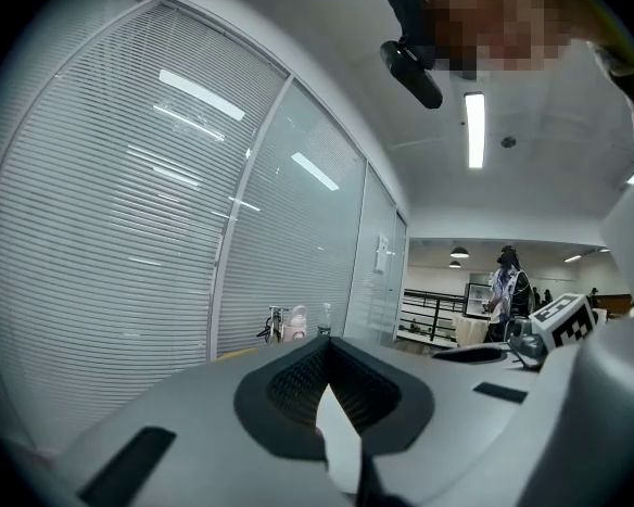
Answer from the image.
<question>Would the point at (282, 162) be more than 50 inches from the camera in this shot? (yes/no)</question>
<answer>no</answer>
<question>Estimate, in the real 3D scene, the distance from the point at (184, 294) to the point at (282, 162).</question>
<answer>about 31.0 inches</answer>
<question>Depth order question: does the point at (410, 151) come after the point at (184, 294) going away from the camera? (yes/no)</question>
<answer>yes</answer>
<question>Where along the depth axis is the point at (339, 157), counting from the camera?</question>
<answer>about 46.9 inches</answer>
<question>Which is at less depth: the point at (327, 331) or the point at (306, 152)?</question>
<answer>the point at (327, 331)</answer>
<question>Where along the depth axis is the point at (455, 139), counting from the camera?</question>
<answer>about 73.2 inches</answer>
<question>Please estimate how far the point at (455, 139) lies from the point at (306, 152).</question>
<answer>about 110.5 inches</answer>
